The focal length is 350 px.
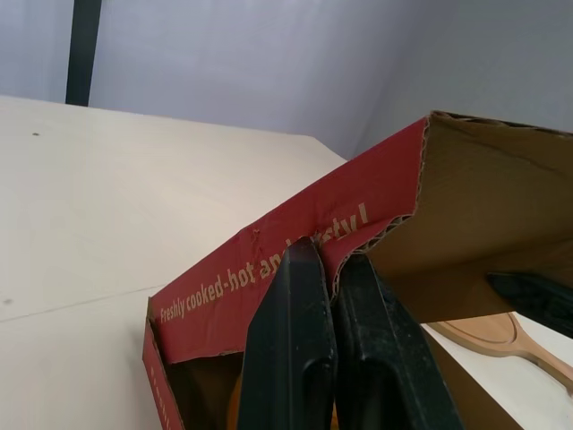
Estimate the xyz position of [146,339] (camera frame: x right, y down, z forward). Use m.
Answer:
(-0.085, 0.074, 0.210)

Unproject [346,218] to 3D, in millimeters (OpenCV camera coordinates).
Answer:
(14, 1, 87)

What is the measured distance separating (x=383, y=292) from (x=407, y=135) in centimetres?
3.3

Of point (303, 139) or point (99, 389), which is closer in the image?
point (99, 389)

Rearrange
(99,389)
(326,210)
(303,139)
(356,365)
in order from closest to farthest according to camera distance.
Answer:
(356,365)
(326,210)
(99,389)
(303,139)

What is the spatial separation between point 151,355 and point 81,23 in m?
0.647

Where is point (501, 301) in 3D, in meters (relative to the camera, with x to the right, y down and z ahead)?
(0.131, 0.053, 0.214)

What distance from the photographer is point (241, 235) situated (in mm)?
126

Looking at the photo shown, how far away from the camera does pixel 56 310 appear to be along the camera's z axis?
229mm

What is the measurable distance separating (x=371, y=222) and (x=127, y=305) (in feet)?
0.748

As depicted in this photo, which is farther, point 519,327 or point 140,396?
point 519,327

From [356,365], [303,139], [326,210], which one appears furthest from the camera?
[303,139]

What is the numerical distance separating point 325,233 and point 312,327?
3.5cm

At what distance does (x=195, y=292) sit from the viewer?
0.512ft

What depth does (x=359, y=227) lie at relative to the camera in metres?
0.083

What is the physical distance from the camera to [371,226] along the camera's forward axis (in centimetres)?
7.9

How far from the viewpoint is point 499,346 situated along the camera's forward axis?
1.279ft

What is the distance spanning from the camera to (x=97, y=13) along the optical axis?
0.609 metres

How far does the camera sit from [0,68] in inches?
23.24

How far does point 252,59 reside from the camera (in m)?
0.879

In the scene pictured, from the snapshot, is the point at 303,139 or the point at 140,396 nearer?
the point at 140,396

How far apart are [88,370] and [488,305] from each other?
244 millimetres

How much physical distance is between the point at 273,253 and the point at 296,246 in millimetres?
26
